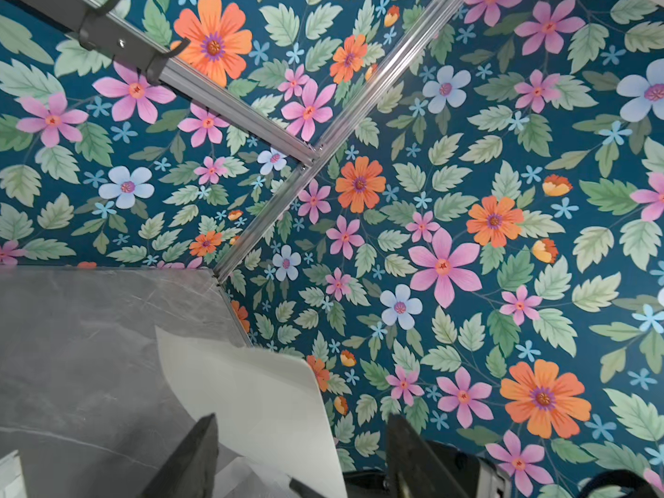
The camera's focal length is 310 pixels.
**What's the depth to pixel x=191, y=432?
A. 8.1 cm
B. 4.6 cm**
A. 8.1 cm

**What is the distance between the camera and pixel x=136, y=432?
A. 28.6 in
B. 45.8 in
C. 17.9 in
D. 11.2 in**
C. 17.9 in

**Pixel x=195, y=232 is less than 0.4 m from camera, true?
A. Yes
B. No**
B. No

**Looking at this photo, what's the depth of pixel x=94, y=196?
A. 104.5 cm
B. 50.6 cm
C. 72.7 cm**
B. 50.6 cm

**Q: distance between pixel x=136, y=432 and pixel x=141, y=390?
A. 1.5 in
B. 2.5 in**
B. 2.5 in

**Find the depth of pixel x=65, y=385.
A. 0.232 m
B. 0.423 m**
B. 0.423 m

